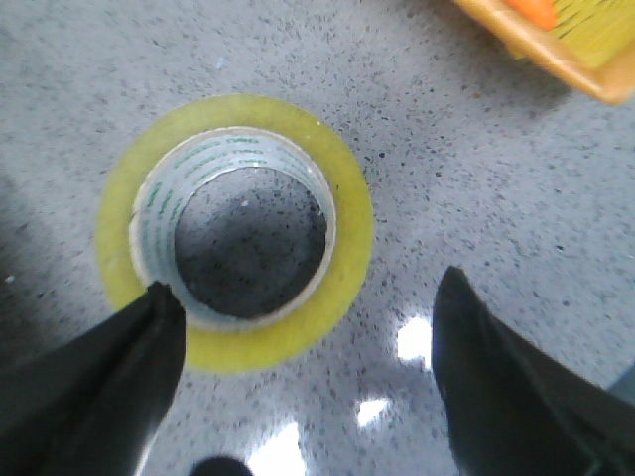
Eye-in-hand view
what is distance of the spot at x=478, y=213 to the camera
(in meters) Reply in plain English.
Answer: The range from the camera to the spot at x=478, y=213 is 0.241 meters.
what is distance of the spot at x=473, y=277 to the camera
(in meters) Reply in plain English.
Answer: The range from the camera to the spot at x=473, y=277 is 0.235 meters.
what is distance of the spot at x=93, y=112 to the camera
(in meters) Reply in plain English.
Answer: The range from the camera to the spot at x=93, y=112 is 0.257 meters.
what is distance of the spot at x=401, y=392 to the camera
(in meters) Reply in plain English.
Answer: The range from the camera to the spot at x=401, y=392 is 0.225 meters.
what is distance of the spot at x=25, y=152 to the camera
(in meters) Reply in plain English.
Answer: The range from the camera to the spot at x=25, y=152 is 0.253 meters.
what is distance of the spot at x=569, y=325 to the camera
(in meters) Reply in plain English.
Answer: The range from the camera to the spot at x=569, y=325 is 0.229 meters.
